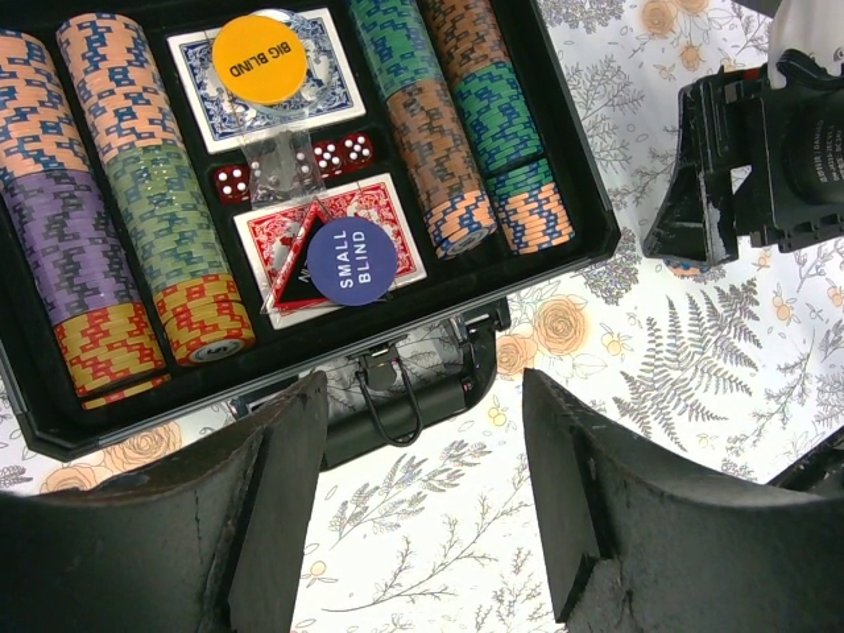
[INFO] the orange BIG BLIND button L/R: left
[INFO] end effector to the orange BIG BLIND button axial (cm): 20.0
